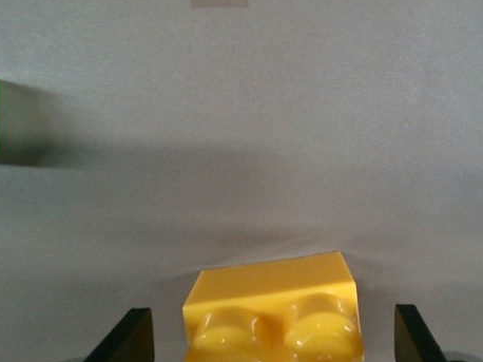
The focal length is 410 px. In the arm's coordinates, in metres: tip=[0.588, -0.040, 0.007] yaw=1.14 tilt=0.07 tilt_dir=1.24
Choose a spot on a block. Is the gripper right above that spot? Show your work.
Block: at (275, 318)
Going straight down, the gripper lands at: (276, 314)
Gap right in the image: about 0.000 m
Gap up in the image: about 0.008 m
Image right, in the arm's axes = (cos(yaw), sin(yaw)) = (cos(1.14), sin(1.14)) = (0.418, 0.909)
Image up, in the arm's axes = (-sin(yaw), cos(yaw)) = (-0.909, 0.418)
Move = gap right * image right + gap up * image up = 0.000 * (0.418, 0.909) + 0.008 * (-0.909, 0.418) = (-0.007, 0.003) m
Target = tip + move = (0.588, -0.040) + (-0.007, 0.003) = (0.581, -0.037) m
Length of the move = sqrt((-0.007)^2 + 0.003^2) = 0.008 m
Lined up (within 0.02 m)? 0.008 < 0.02, so yes
